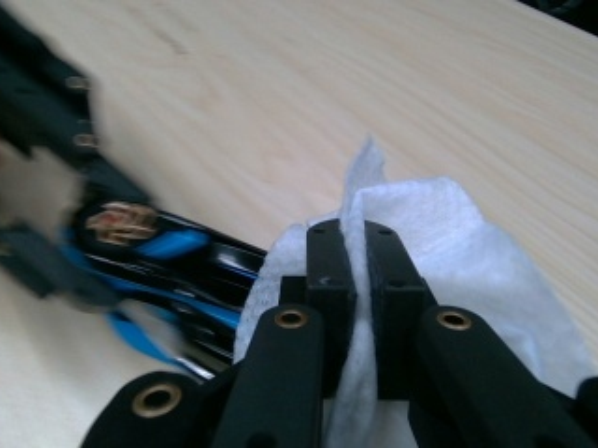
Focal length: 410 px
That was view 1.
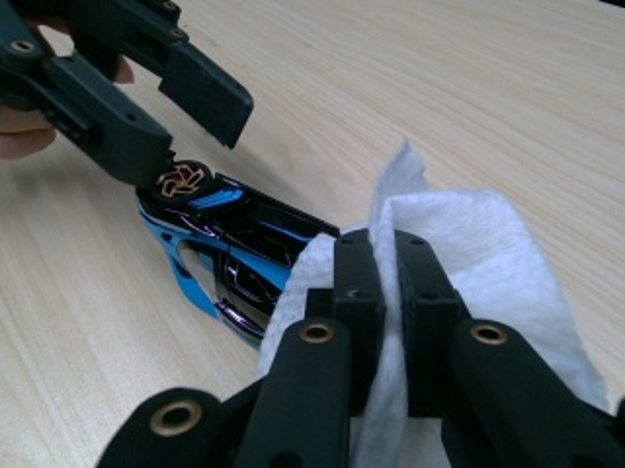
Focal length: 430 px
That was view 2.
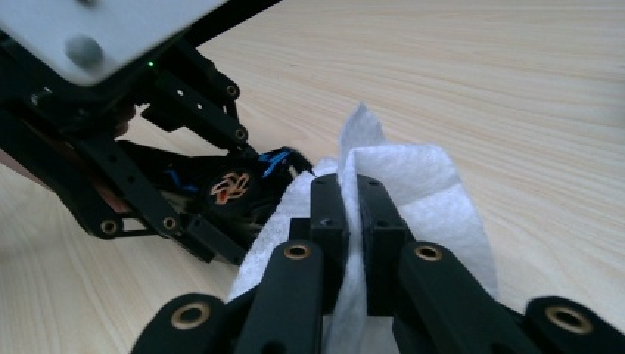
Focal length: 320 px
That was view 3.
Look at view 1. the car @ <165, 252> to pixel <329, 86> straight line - 20.0 centimetres
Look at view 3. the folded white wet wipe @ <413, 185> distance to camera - 13.0 centimetres
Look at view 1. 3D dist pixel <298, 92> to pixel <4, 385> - 23.0 centimetres
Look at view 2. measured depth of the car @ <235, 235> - 13.3 centimetres
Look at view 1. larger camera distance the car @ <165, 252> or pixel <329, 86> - pixel <329, 86>
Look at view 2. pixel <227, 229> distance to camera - 13.5 centimetres
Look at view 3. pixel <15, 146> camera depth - 10.4 centimetres
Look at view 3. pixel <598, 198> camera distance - 15.6 centimetres
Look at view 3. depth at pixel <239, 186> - 14.3 centimetres
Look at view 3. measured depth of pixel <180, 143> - 29.6 centimetres
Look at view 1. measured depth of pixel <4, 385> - 15.3 centimetres
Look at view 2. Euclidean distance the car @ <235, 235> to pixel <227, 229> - 0.4 centimetres
